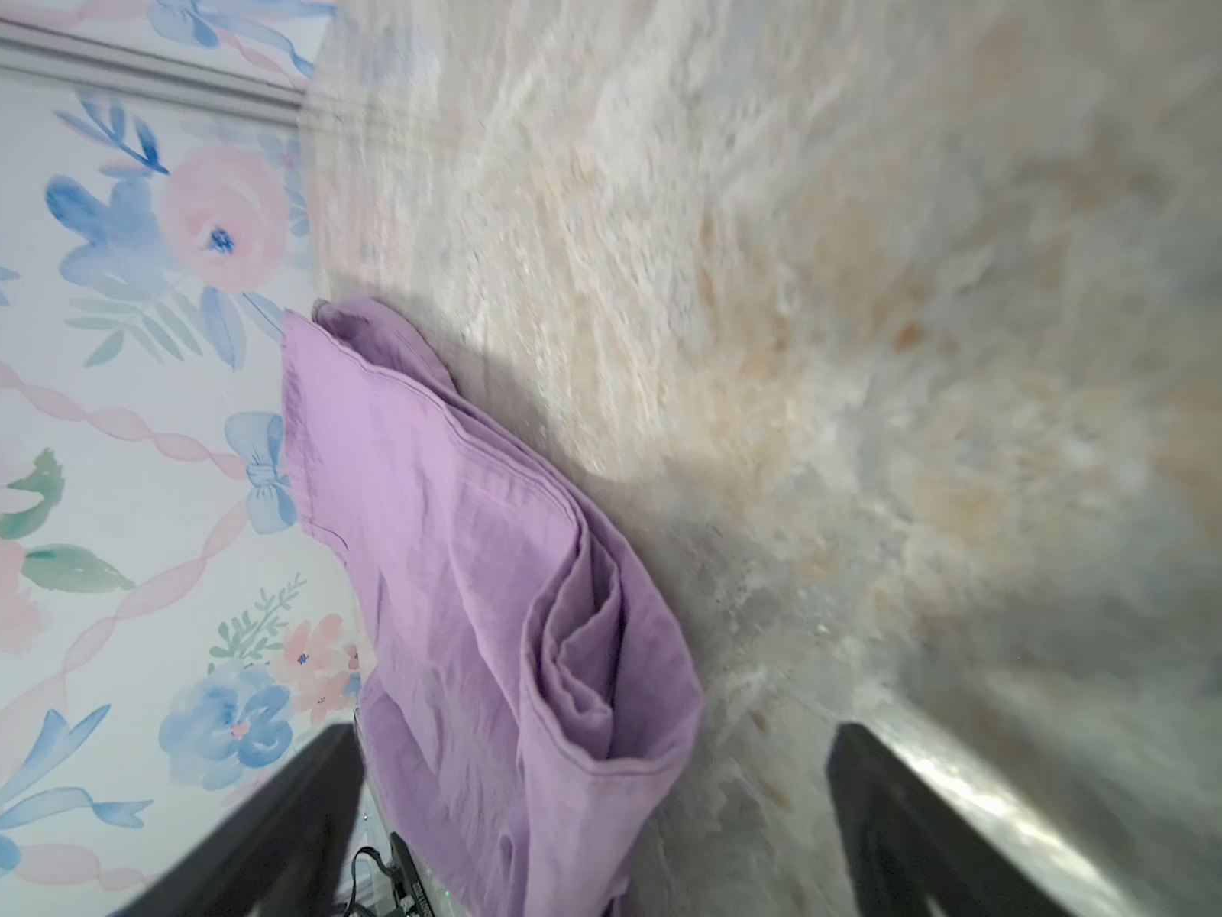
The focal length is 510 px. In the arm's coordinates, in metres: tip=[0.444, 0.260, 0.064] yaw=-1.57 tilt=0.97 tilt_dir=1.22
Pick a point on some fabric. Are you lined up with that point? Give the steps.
Fabric: pixel (531, 692)
Spot straight below the gripper: (776, 661)
Gap right in the picture ≈ -0.039 m
Gap up in the picture ≈ -0.011 m
Picture right, in the arm's axes = (cos(yaw), sin(yaw)) = (cos(-1.57), sin(-1.57)) = (0.001, -1.000)
Picture up, in the arm's axes = (-sin(yaw), cos(yaw)) = (1.000, 0.001)
Move = gap right × picture right + gap up × picture up = -0.039 × (0.001, -1.000) + (-0.011) × (1.000, 0.001) = (-0.011, 0.039) m
Goal = tip + move = (0.444, 0.260) + (-0.011, 0.039) = (0.433, 0.299) m
Length of the move = √((-0.011)² + 0.039²) = 0.041 m
Lined up (within 0.02 m)? 0.041 ≥ 0.02, so no
